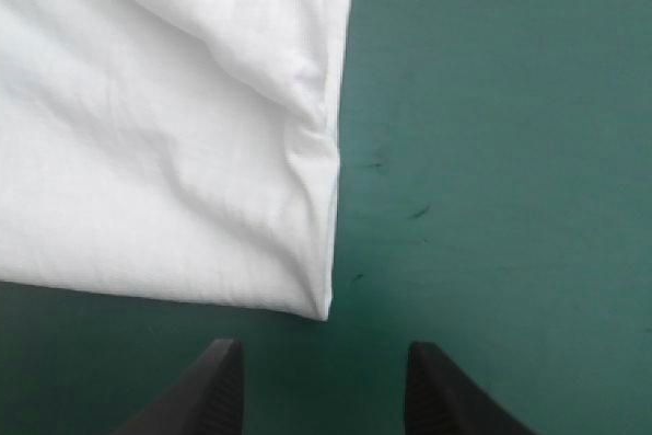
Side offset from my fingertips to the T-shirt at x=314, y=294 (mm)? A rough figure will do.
3 left

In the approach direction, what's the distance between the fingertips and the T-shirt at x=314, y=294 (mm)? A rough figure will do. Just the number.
59

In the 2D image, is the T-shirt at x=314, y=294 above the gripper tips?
yes

